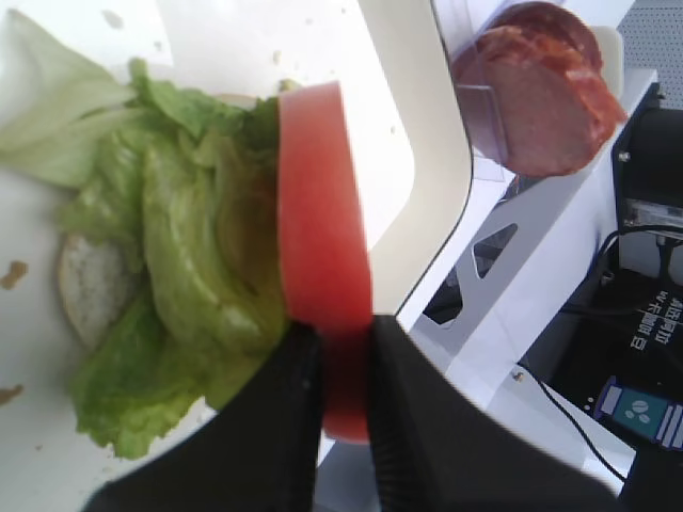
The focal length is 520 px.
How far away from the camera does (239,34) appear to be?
154 mm

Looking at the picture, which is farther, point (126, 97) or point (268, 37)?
point (268, 37)

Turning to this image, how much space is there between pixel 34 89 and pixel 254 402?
89 mm

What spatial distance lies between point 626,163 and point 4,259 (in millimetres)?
386

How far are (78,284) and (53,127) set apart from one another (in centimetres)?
3.8

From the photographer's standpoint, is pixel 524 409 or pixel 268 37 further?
pixel 524 409

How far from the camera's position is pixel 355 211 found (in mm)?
99

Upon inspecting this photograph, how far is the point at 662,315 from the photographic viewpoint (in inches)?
117.12

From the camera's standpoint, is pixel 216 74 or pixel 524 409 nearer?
pixel 216 74

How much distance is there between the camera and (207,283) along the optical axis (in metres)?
0.11

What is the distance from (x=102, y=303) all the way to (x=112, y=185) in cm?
3.2

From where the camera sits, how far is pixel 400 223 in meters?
0.23

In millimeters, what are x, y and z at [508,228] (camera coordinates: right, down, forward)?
(131, -2, 414)

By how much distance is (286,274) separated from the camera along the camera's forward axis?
10.1 centimetres

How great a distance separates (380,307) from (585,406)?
3.10 m

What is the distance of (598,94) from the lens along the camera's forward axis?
0.19 meters

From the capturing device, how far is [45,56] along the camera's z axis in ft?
0.39

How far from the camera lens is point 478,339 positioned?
47.9cm

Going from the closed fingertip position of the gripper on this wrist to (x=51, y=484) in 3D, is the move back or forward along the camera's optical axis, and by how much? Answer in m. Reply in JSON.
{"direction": "forward", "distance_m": 0.024}

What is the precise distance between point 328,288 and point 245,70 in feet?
0.28

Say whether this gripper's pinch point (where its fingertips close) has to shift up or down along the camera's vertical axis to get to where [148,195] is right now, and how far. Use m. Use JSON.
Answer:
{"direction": "up", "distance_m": 0.036}

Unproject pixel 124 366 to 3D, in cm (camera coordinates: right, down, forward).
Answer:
(-5.3, 3.3, 12.7)

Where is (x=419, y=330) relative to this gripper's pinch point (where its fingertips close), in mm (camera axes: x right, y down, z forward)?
(74, 69, 388)

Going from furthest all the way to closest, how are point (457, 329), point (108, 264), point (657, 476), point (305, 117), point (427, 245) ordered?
point (457, 329) → point (657, 476) → point (427, 245) → point (108, 264) → point (305, 117)

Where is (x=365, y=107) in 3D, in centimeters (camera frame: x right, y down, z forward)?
(0.9, -4.8, 20.3)

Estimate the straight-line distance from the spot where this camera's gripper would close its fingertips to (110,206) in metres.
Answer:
0.06

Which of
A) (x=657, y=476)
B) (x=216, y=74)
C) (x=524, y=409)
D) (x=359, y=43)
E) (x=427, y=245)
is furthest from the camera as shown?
(x=524, y=409)
